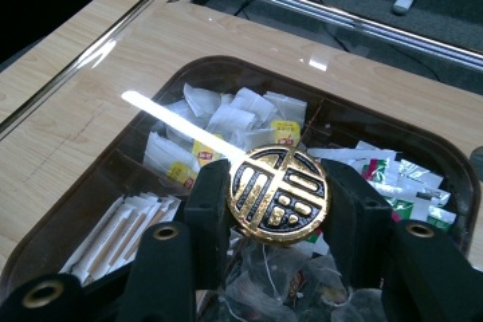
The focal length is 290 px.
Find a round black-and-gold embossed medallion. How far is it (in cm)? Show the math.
Position in the image: (278, 189)
Endpoints: (278, 145), (278, 243)
Apparent size = 243 - 145 = 98 px
Actual size ≈ 3.1 cm
Distance = focal length × actual size / apparent size = 290 × 3.1 / 98 = 9.2 cm
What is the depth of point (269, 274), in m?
0.183
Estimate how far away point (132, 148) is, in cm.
24.1
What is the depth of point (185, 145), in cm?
25.0
